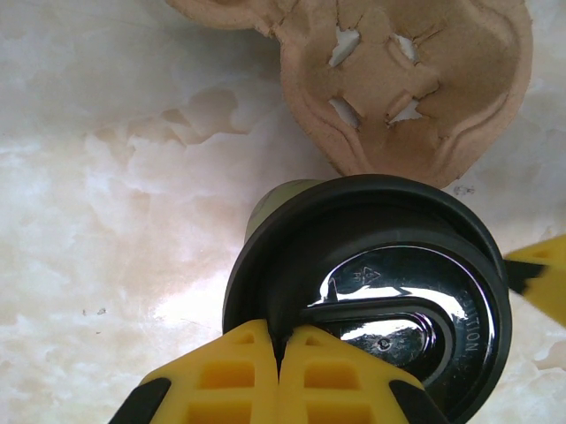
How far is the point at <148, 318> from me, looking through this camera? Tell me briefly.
20.7 centimeters or so.
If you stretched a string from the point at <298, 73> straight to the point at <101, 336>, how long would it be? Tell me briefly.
The distance is about 18.5 centimeters.
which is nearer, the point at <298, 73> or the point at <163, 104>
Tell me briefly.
the point at <298, 73>
